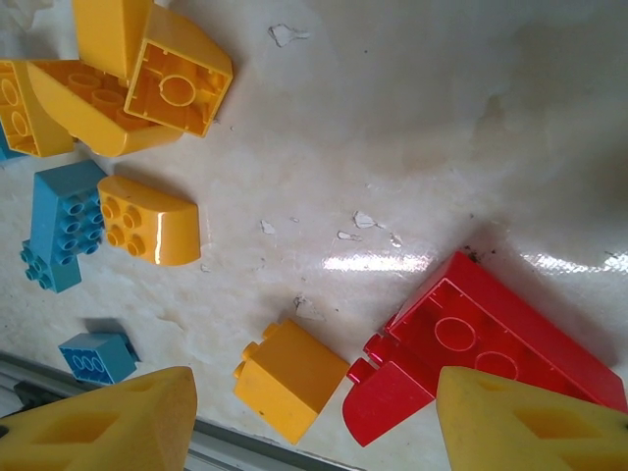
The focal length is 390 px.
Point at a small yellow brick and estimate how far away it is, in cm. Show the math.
Position in the image: (291, 379)
Edge pixels: (247, 347), (324, 406)
Size in pixels = √((324 - 247)² + (406 - 347)²) = 97 px
Real size ≈ 4.2 cm
Distance = focal length · real size / size in pixels = 390 · 4.2 / 97 = 16.9 cm
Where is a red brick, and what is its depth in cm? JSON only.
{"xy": [481, 343], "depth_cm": 12.0}
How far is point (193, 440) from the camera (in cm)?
30.8
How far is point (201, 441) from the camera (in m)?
0.30
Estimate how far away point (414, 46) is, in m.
0.12
